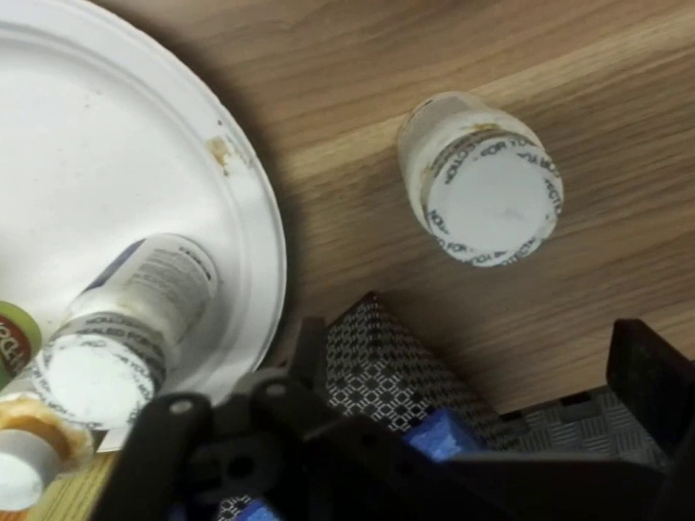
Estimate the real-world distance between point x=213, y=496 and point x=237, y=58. Approximately 0.169 m
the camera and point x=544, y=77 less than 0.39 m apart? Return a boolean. True
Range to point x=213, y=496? Approximately 0.112 m
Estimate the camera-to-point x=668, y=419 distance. Approximately 0.126 m
